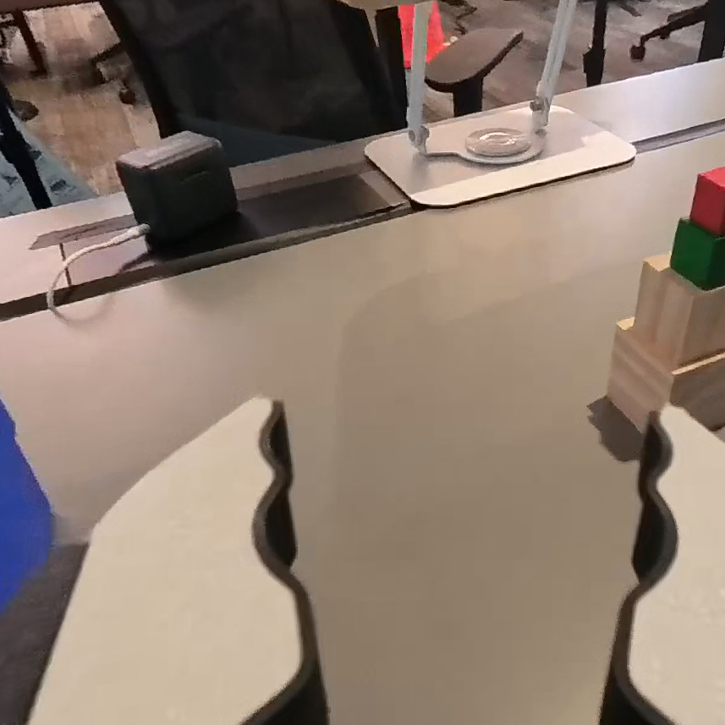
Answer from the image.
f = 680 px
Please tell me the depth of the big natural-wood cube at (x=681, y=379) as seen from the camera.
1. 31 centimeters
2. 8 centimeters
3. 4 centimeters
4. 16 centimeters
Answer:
1
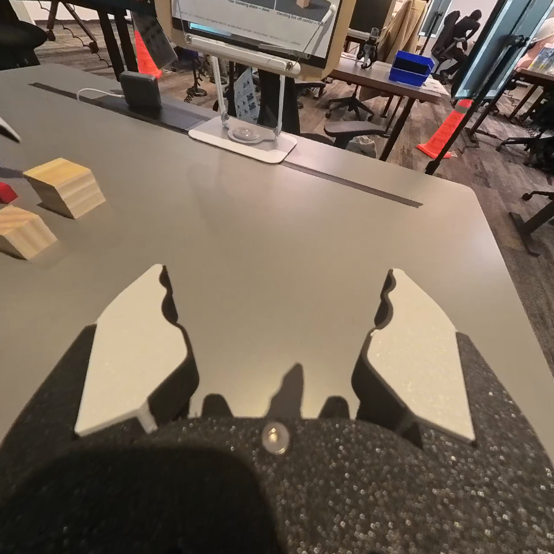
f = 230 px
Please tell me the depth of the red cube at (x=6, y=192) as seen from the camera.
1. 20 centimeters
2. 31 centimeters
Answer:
2
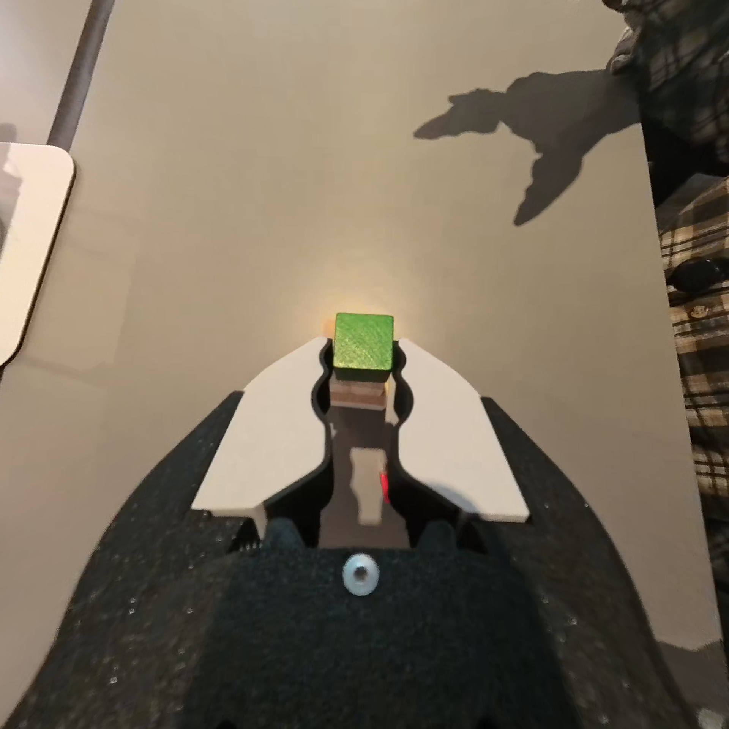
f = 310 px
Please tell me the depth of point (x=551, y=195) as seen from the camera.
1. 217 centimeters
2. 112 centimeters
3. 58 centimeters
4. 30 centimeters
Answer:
4
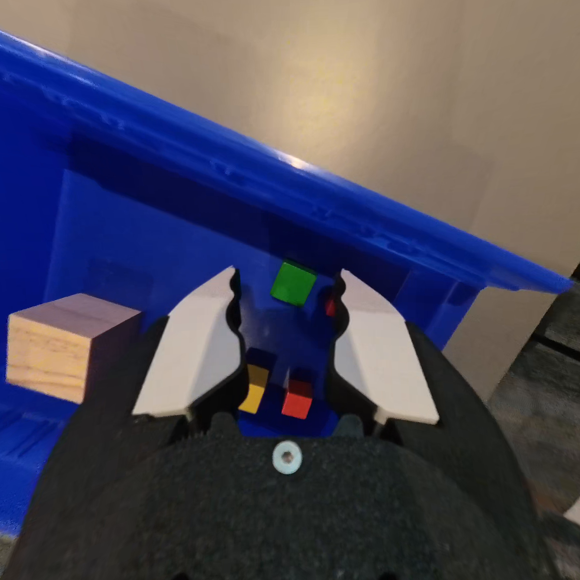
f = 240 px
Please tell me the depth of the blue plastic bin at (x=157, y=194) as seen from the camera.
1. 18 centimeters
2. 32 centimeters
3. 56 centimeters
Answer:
1
